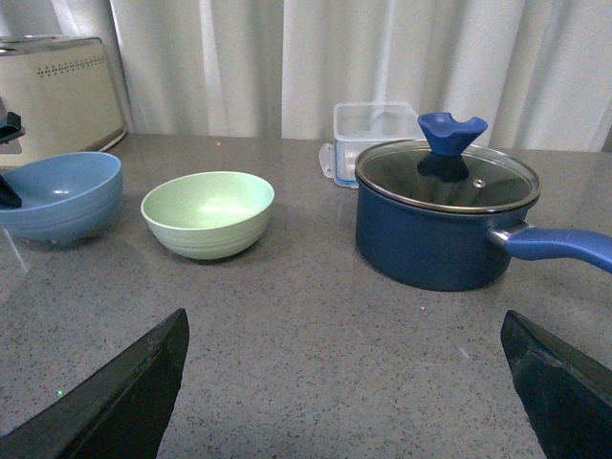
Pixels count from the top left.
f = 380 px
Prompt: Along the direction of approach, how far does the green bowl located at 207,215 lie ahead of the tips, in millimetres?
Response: The green bowl located at 207,215 is 316 mm ahead.

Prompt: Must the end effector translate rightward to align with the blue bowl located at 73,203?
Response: No.

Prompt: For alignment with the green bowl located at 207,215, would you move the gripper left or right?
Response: From what I can see, left.

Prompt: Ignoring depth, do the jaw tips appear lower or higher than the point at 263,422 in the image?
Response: The jaw tips are higher in the image.

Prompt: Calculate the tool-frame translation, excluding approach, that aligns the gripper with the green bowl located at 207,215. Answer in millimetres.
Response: It's 124 mm to the left and 133 mm down in the gripper's frame.

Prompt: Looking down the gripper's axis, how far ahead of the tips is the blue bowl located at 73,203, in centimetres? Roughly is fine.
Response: It's 24 cm.

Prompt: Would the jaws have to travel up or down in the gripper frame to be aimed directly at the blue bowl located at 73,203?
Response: To aim directly at the blue bowl located at 73,203, the end effector must shift, in its own frame, down.

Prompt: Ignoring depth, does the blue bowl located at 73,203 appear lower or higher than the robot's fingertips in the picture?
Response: In the picture, the blue bowl located at 73,203 appears higher than the robot's fingertips.

